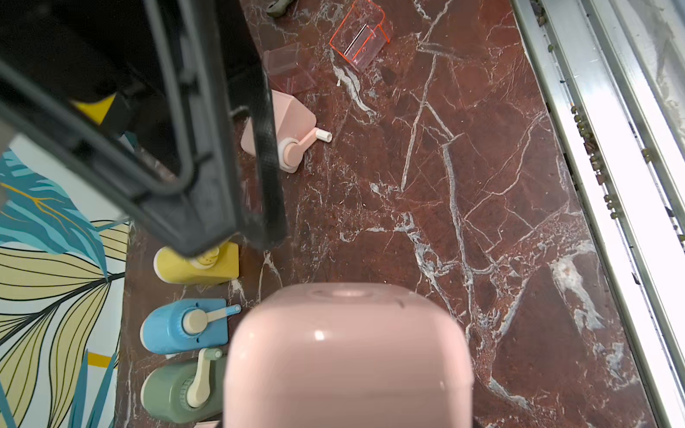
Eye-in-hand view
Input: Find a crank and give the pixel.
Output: (285, 136)
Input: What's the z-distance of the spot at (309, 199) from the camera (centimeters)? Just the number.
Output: 37.3
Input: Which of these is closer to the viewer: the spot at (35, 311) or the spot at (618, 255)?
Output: spot at (618, 255)
